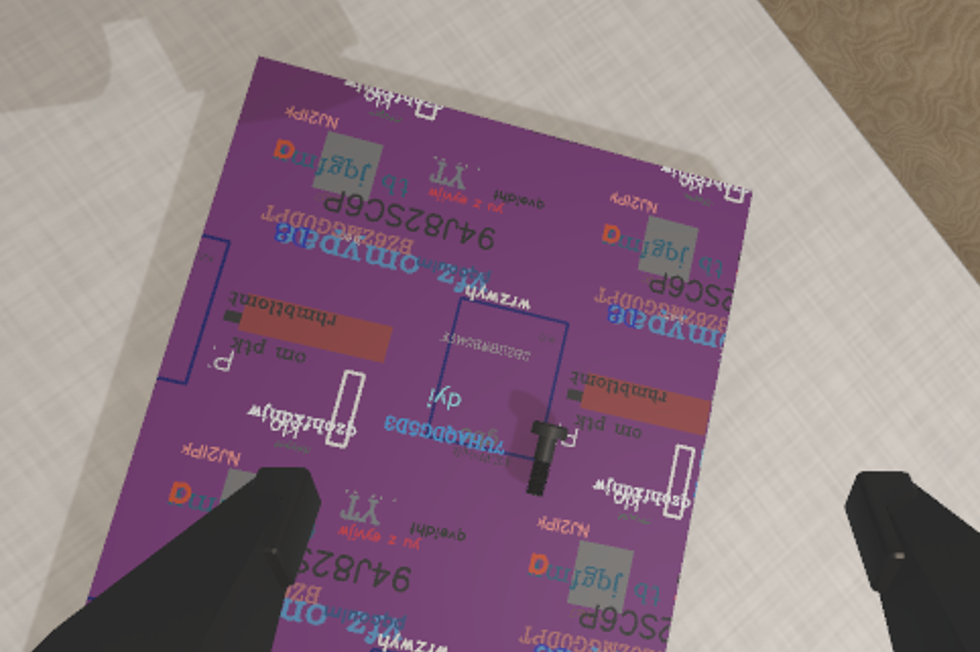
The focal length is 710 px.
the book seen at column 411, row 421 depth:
219 mm
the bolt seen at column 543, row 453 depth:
216 mm
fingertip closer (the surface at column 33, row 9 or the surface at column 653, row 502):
The surface at column 653, row 502
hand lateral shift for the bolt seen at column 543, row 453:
Left 11 mm
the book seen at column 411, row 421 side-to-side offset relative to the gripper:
Left 52 mm
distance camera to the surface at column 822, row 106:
272 mm
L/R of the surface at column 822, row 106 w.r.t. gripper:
Right
